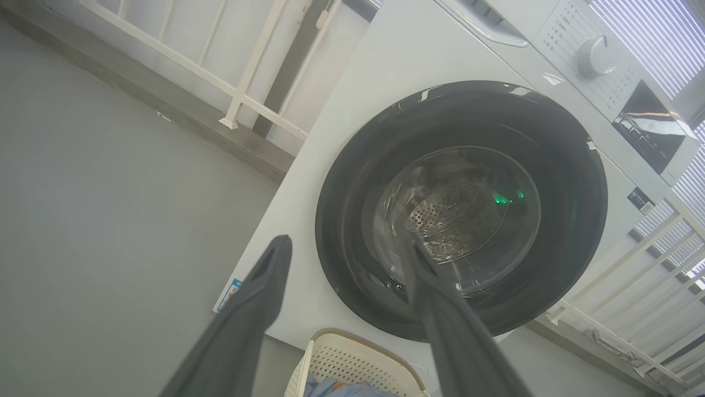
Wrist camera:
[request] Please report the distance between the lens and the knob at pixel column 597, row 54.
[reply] 36.2 cm
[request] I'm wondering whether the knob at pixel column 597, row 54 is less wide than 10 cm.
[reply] yes
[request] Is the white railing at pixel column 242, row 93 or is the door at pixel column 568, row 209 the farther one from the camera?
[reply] the white railing
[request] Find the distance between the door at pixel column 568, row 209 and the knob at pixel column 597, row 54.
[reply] 22.6 cm
